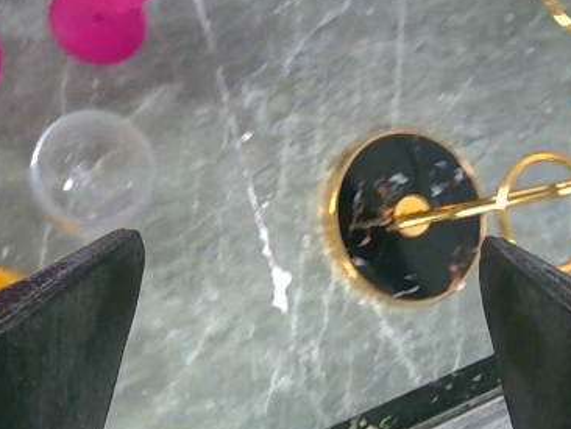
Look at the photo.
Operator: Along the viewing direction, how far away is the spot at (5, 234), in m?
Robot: Approx. 0.456 m
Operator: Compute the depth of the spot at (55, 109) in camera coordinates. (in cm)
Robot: Approx. 47.3 cm
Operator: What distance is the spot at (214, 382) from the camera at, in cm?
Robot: Approx. 49.6 cm
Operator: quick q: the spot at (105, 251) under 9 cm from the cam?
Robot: No
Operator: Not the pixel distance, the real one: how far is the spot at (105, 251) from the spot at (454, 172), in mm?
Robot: Approx. 475 mm
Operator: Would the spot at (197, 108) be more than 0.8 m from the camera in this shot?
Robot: No
